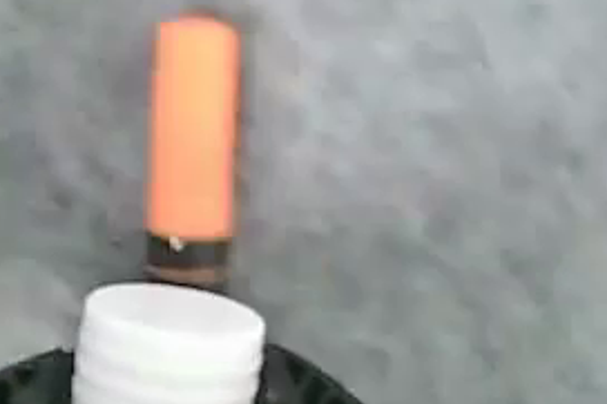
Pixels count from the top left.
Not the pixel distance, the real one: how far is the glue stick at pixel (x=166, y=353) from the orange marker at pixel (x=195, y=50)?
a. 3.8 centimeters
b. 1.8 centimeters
a.
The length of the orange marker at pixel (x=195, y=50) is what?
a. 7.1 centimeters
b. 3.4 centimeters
b.
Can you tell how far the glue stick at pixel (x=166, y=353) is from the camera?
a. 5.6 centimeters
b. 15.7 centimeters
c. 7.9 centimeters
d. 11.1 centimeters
d.
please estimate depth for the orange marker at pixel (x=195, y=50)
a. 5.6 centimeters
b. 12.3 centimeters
b.
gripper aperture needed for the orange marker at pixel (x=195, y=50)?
1.1 centimeters
